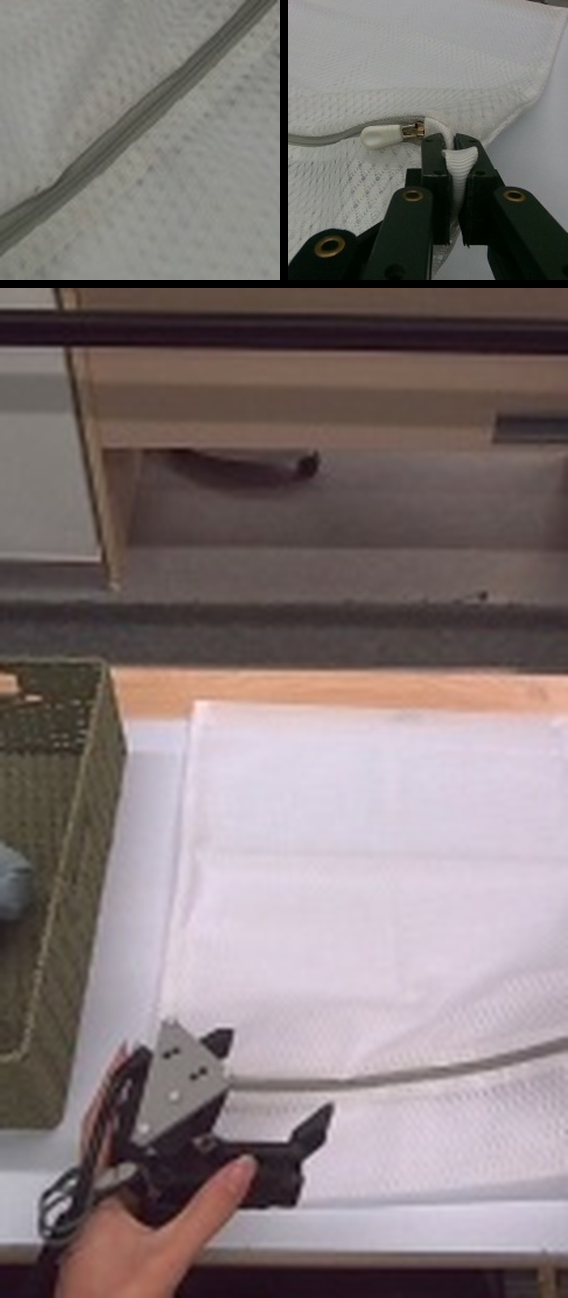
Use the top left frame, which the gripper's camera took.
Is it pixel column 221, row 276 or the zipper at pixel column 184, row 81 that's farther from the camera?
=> zipper at pixel column 184, row 81
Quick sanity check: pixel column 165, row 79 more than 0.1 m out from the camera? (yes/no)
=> Yes
